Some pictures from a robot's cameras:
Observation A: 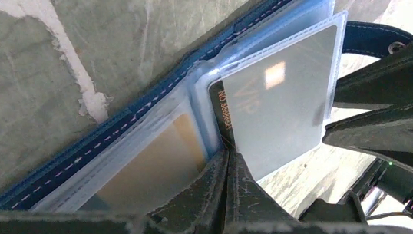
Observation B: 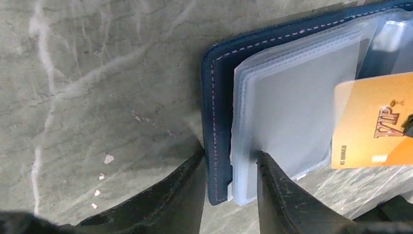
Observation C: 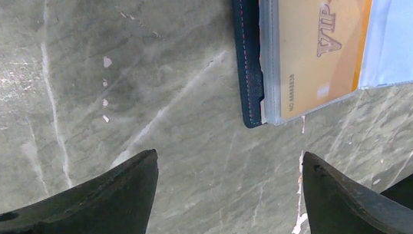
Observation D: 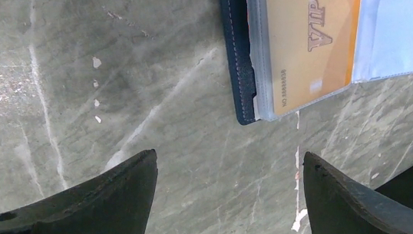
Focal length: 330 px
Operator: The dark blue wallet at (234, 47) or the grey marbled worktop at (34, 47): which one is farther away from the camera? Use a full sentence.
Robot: Between the dark blue wallet at (234, 47) and the grey marbled worktop at (34, 47), the greater distance from the camera belongs to the dark blue wallet.
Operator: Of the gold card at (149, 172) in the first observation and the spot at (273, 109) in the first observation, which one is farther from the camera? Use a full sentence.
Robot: Of the spot at (273, 109) in the first observation and the gold card at (149, 172) in the first observation, the camera is farther from the spot at (273, 109) in the first observation.
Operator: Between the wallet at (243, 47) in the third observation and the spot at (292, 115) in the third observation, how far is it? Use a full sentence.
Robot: From the spot at (292, 115) in the third observation to the wallet at (243, 47) in the third observation it is 5.2 cm.
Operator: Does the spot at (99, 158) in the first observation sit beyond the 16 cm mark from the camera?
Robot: no
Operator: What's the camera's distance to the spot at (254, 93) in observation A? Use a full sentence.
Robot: The distance between the lens and the spot at (254, 93) in observation A is 12.5 cm.
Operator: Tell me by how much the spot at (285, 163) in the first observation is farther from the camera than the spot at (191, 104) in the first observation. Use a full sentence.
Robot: The offset in depth of the spot at (285, 163) in the first observation relative to the spot at (191, 104) in the first observation is 6.6 cm.
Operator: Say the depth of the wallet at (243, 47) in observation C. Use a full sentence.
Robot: The camera's distance to the wallet at (243, 47) in observation C comes out to 16.0 cm.
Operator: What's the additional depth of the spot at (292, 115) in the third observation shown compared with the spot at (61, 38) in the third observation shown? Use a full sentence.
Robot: The spot at (292, 115) in the third observation shown is more remote from the camera than the spot at (61, 38) in the third observation shown by 5.0 cm.
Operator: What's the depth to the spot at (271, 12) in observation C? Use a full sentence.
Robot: The depth of the spot at (271, 12) in observation C is 14.3 cm.
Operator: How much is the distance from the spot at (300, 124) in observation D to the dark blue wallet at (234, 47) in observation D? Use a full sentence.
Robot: The estimated distance from the dark blue wallet at (234, 47) in observation D to the spot at (300, 124) in observation D is 8.4 cm.
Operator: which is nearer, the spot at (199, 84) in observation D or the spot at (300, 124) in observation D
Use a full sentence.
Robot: When the spot at (199, 84) in observation D and the spot at (300, 124) in observation D are compared by distance to the camera, the closer is the spot at (199, 84) in observation D.
